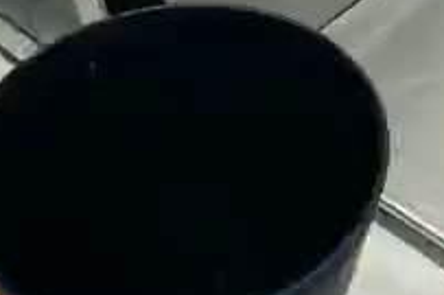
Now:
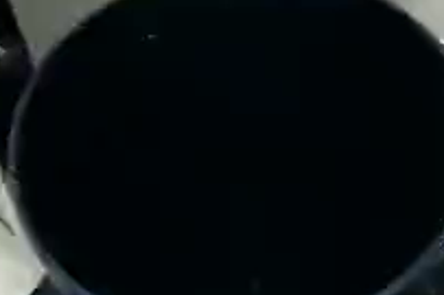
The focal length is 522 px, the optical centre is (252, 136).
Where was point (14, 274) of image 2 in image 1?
hidden
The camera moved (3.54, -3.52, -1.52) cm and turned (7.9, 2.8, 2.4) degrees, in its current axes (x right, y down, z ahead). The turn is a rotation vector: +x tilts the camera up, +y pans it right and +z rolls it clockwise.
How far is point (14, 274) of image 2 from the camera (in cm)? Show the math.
Match in image 1: hidden, so can't triangulate
Depth: about 34.0 cm
